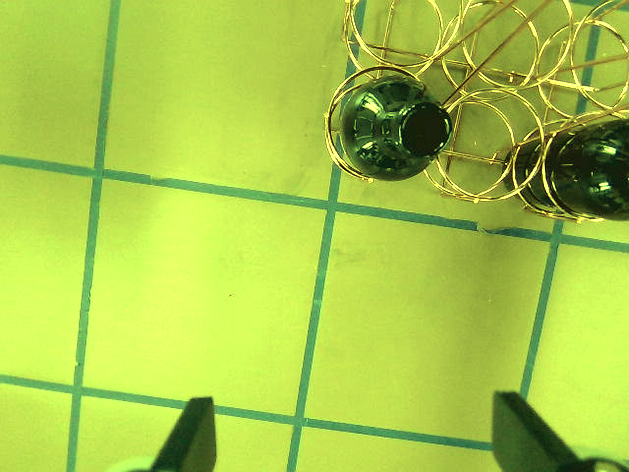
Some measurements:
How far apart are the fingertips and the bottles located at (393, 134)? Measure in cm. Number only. 13.0
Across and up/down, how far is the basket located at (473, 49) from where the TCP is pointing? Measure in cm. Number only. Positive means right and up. [14.4, 21.0]
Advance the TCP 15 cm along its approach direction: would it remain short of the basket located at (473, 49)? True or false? True.
